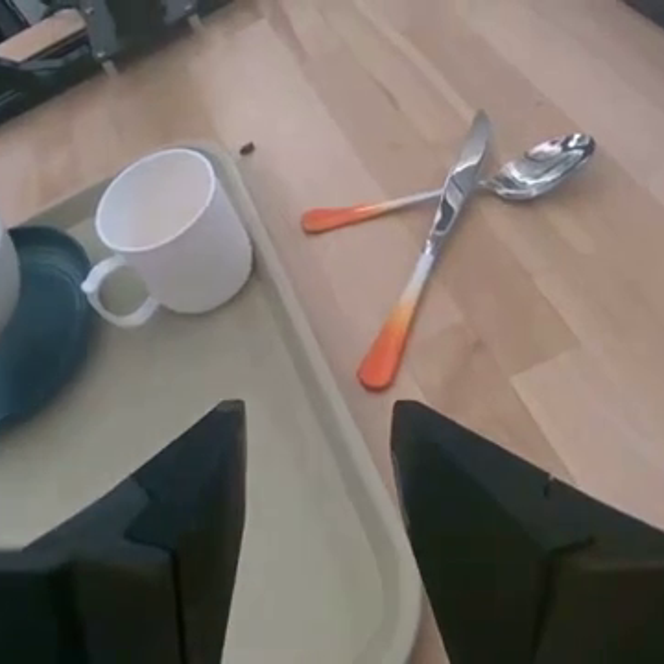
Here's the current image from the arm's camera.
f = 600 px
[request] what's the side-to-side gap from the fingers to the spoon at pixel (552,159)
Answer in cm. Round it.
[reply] 18 cm right.
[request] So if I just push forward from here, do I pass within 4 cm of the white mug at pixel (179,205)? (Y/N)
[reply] N.
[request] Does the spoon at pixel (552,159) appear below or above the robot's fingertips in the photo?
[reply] Above.
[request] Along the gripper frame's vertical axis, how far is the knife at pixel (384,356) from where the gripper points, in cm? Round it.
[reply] 9 cm down.
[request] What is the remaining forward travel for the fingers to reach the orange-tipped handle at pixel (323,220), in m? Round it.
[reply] 0.36 m.
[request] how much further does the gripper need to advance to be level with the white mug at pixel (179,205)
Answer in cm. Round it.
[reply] 32 cm.
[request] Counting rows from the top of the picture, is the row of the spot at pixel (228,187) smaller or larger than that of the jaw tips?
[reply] Smaller.
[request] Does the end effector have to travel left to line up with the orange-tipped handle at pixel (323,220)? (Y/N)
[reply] N.
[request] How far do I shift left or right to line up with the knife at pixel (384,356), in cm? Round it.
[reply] 7 cm right.
